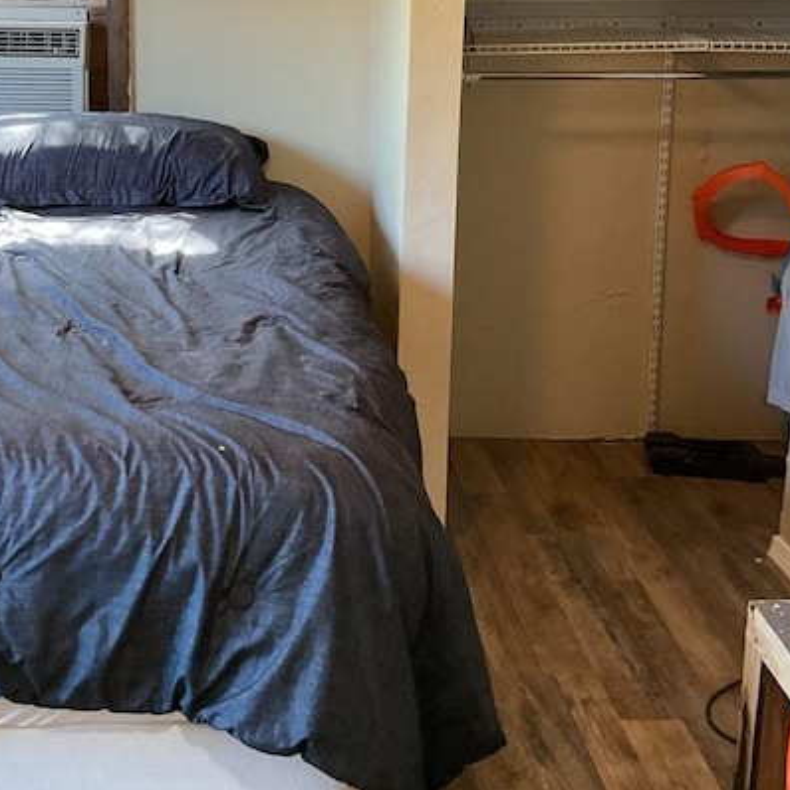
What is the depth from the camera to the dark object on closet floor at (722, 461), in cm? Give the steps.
Opposite edges: (644, 453), (785, 464)
Actual size parallel to the image plane ≈ 37.7 cm
Size in the image = √((785 − 644)² + (464 − 453)²) = 141 px
Focal length ≈ 1260 px
Distance from the camera = focal length × actual size ÷ size in the image = 1260 × 37.7 ÷ 141 = 336.9 cm
